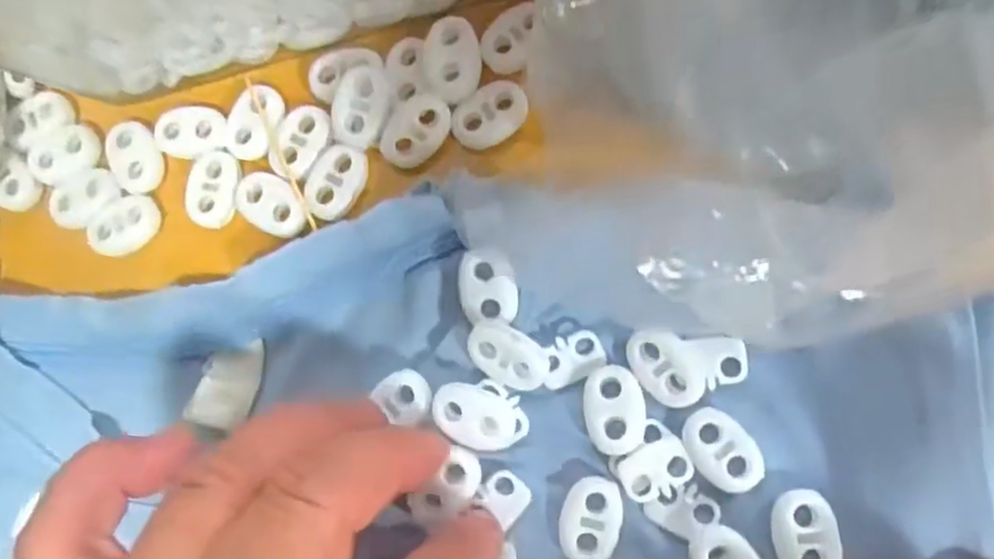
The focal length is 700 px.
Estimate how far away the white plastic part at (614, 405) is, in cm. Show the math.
Edge pixels: (614, 365), (614, 455)
Real size ≈ 2.3 cm
Size in pixels = 455 - 365 = 90 px
Distance = focal length · real size / size in pixels = 700 · 2.3 / 90 = 17.9 cm
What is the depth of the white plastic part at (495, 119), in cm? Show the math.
Edge pixels: (458, 141), (522, 89)
Real size ≈ 2.3 cm
Size in pixels = √((522 - 458)² + (141 - 89)²) = 82 px
Distance = focal length · real size / size in pixels = 700 · 2.3 / 82 = 19.6 cm
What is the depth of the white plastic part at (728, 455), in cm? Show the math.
Edge pixels: (688, 417), (756, 485)
Real size ≈ 2.4 cm
Size in pixels = √((756 - 688)² + (485 - 417)²) = 96 px
Distance = focal length · real size / size in pixels = 700 · 2.4 / 96 = 17.5 cm
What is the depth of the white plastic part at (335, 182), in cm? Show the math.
Edge pixels: (357, 149), (317, 219)
Real size ≈ 2.3 cm
Size in pixels = √((357 - 317)² + (219 - 149)²) = 81 px
Distance = focal length · real size / size in pixels = 700 · 2.3 / 81 = 19.9 cm
